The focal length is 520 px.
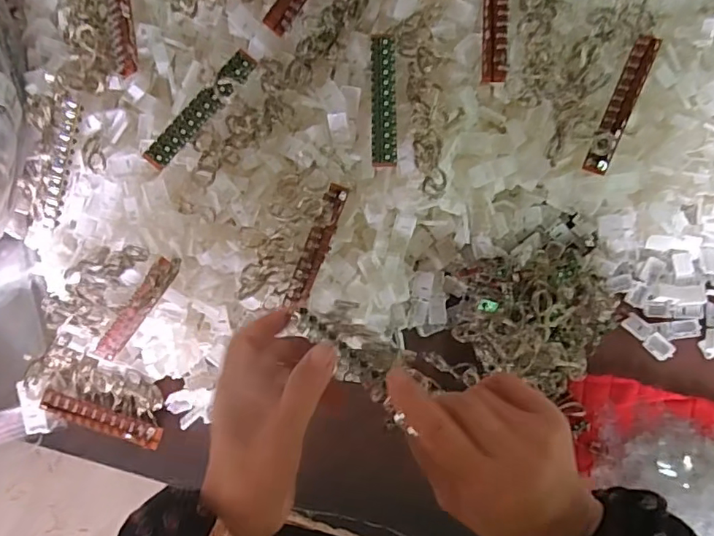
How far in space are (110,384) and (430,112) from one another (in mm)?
401

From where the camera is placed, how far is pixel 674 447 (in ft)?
1.721

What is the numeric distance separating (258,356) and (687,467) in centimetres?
41.1

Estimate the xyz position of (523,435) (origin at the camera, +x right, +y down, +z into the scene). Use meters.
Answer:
(0.089, 0.089, 0.278)

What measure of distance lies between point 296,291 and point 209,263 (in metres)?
0.084

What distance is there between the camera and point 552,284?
0.492 metres

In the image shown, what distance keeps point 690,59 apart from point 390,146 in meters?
0.296

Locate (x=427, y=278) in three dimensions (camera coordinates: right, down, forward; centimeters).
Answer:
(7.3, 1.1, 54.5)

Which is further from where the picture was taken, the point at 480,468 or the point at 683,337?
the point at 683,337

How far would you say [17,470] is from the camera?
1.219 m

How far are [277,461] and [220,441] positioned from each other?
3.8cm

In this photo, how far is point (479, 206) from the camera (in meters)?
0.531

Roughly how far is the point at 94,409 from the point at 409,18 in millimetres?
492

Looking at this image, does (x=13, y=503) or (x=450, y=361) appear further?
(x=13, y=503)

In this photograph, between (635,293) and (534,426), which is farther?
(635,293)

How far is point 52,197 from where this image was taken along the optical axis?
0.485 metres

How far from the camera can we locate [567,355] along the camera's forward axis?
49.8 cm

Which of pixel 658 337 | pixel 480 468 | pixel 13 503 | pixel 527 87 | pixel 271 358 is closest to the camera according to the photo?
pixel 480 468

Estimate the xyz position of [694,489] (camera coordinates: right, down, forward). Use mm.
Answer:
(325, 213, 503)

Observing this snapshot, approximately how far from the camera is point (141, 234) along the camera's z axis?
468 mm

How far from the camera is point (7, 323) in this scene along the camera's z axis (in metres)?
0.571

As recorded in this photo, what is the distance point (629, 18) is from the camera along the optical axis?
473 millimetres

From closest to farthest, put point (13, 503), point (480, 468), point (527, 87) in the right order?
1. point (480, 468)
2. point (527, 87)
3. point (13, 503)
